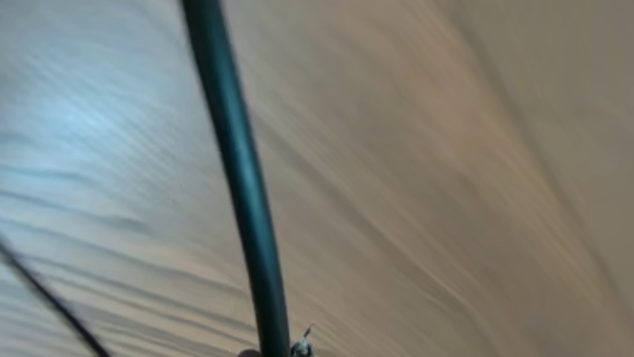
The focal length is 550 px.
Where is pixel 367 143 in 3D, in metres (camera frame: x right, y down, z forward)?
(0.035, -0.024, 0.388)

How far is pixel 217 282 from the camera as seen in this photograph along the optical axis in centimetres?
33.6

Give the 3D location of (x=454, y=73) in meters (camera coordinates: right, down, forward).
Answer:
(0.105, -0.081, 0.428)

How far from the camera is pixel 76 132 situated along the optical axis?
0.875ft

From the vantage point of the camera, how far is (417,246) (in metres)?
0.445

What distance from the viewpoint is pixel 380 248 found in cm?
41.9

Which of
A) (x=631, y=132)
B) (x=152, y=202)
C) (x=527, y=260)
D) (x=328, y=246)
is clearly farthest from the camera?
(x=527, y=260)

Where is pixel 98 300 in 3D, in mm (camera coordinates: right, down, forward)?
(-120, 67, 291)

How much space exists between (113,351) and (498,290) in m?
0.369

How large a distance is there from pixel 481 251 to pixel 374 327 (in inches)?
5.24

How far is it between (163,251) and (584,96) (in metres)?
0.321

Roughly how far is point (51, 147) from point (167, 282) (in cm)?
10.3

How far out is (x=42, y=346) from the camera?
277 millimetres

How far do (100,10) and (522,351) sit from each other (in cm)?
52.5

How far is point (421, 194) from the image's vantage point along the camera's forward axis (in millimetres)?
435

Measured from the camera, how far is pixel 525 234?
0.540m

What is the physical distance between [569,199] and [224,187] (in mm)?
387

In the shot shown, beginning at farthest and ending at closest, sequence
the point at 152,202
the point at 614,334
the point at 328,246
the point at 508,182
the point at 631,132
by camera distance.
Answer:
the point at 614,334, the point at 508,182, the point at 631,132, the point at 328,246, the point at 152,202

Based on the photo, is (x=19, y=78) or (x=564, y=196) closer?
(x=19, y=78)

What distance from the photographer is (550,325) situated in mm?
610

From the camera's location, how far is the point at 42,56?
25.0cm

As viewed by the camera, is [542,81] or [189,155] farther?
[542,81]

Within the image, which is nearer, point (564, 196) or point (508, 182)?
point (508, 182)
